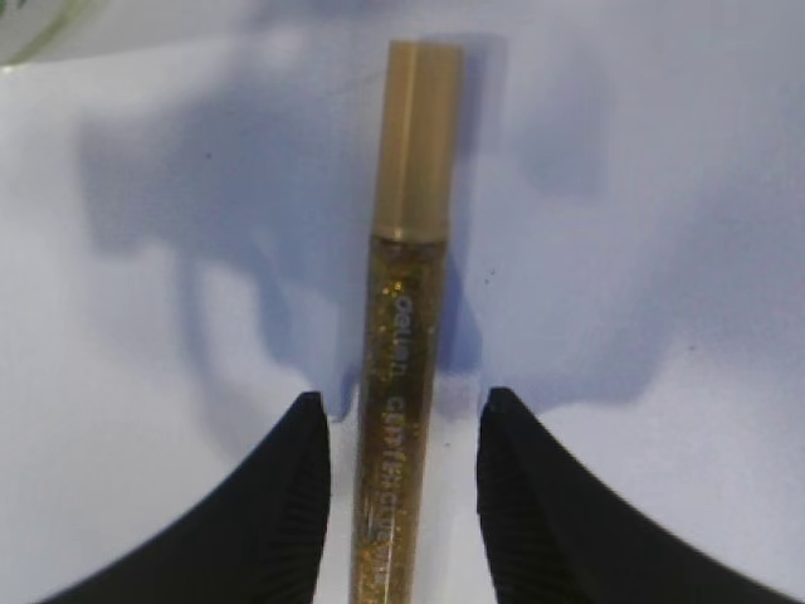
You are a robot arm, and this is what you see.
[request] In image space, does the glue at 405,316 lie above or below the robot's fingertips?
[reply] above
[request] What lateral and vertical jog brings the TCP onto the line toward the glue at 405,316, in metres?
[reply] right 0.001 meters and up 0.020 meters
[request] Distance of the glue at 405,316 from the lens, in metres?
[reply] 0.113 meters
